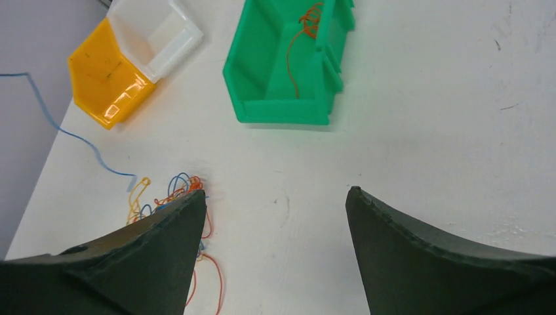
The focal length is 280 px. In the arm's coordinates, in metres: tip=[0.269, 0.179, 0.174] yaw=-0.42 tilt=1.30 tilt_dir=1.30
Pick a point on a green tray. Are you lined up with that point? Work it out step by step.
Green tray: at (261, 88)
Spot straight below the gripper: (353, 231)
Gap right in the image ~ -0.100 m
Gap up in the image ~ 0.190 m
Image right, in the arm's axes = (cos(yaw), sin(yaw)) = (cos(-0.42), sin(-0.42)) = (0.913, -0.408)
Image up, in the arm's axes = (-sin(yaw), cos(yaw)) = (0.408, 0.913)
Move = gap right * image right + gap up * image up = -0.100 * (0.913, -0.408) + 0.190 * (0.408, 0.913) = (-0.014, 0.214) m
Goal = tip + move = (0.269, 0.179) + (-0.014, 0.214) = (0.255, 0.393) m
Distance to move = sqrt((-0.014)**2 + 0.214**2) = 0.214 m
Lined up (within 0.02 m)? 0.214 >= 0.02, so no
